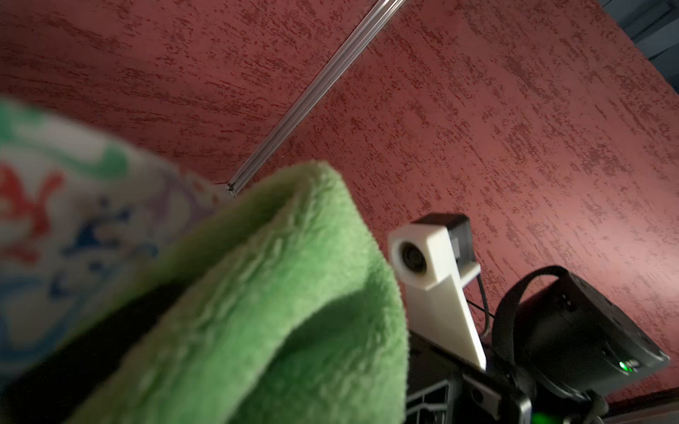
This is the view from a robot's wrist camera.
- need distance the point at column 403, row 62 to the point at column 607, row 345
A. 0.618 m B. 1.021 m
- A. 0.618 m
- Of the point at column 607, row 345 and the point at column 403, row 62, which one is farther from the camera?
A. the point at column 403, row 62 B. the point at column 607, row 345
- A. the point at column 403, row 62
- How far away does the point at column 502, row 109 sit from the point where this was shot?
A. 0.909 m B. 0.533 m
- B. 0.533 m
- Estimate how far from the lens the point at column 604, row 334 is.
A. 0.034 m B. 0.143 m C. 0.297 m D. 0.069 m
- B. 0.143 m
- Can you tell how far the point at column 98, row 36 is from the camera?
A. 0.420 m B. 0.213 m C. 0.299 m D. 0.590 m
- C. 0.299 m
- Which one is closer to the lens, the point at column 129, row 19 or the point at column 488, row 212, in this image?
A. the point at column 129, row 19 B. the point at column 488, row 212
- A. the point at column 129, row 19
